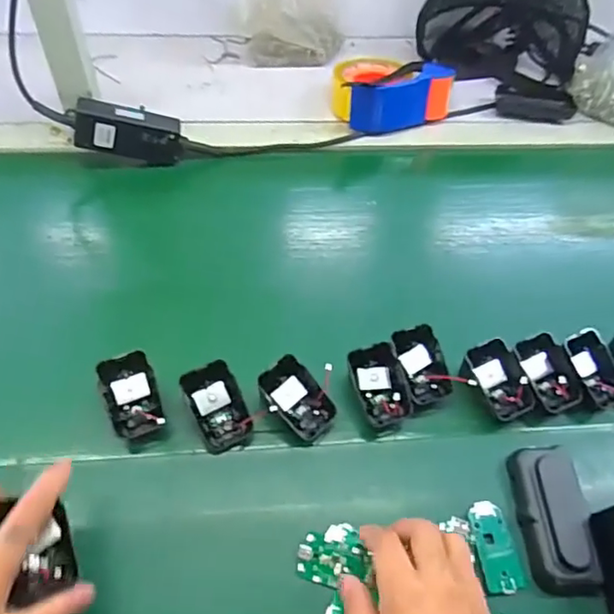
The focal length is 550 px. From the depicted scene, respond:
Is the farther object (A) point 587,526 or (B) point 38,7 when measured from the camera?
(B) point 38,7

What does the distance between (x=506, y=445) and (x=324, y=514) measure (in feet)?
0.561

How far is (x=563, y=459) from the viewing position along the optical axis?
452 mm

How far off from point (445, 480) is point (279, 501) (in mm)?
143

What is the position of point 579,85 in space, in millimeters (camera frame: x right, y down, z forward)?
(397, -324, 803)

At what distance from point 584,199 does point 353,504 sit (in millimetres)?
654

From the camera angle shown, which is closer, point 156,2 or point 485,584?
point 485,584

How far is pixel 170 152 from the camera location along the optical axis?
678 millimetres

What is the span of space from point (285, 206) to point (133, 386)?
0.431 m

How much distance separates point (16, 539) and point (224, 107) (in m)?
0.577

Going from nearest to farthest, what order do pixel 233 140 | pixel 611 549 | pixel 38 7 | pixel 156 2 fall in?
1. pixel 611 549
2. pixel 38 7
3. pixel 233 140
4. pixel 156 2

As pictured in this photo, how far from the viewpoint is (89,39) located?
0.823 m

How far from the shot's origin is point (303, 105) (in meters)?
0.751

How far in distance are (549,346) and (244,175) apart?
0.478 metres

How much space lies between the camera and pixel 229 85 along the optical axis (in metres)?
0.776

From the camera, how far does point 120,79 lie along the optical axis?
789 mm

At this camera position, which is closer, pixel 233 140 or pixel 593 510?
pixel 593 510

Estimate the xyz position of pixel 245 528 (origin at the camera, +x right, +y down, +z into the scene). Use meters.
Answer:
(-0.046, 0.168, 0.420)

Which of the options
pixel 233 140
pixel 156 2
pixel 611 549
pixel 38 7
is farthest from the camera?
pixel 156 2

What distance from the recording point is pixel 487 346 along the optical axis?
50.8cm

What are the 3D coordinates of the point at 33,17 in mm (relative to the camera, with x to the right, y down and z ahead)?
(-277, -293, 562)

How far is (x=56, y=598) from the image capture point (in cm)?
34.2

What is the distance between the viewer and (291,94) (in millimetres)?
758
